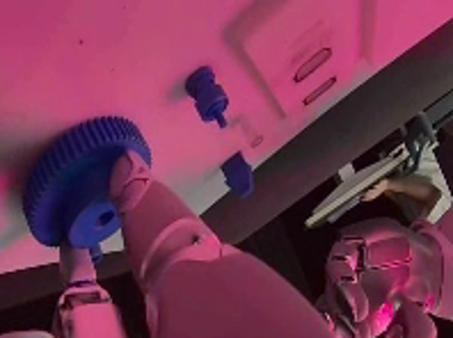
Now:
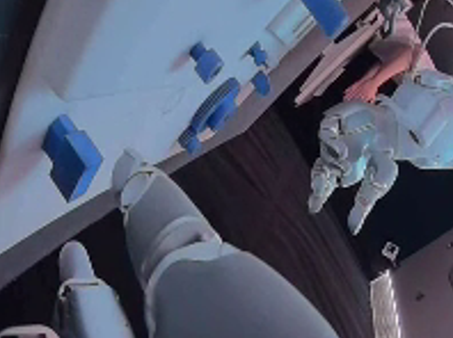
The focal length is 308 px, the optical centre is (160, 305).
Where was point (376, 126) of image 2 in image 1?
[412, 265]
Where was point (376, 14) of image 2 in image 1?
[401, 148]
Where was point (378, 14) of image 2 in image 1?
[403, 148]
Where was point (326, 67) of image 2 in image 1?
[342, 193]
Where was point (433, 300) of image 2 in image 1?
out of view
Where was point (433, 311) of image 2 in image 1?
out of view
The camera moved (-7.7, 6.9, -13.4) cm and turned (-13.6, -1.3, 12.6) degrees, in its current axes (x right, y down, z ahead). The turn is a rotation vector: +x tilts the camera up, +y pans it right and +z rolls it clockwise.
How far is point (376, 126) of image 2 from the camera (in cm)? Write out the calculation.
Match in image 1: (412, 265)
Lens distortion: too large to triangulate
Depth by eye ≈ 32.7 cm
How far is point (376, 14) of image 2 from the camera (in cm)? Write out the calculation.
Match in image 1: (401, 148)
Lens distortion: too large to triangulate
Depth by eye ≈ 103.5 cm
